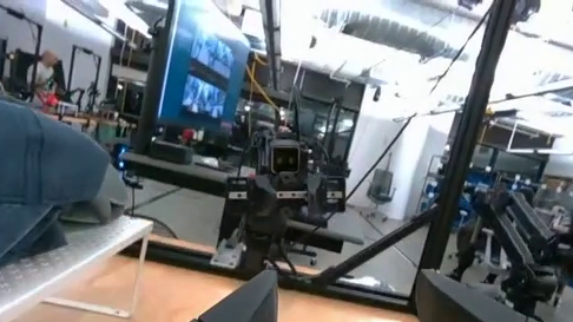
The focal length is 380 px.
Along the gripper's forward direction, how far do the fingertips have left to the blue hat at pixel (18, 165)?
158mm
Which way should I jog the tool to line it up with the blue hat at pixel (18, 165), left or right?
left
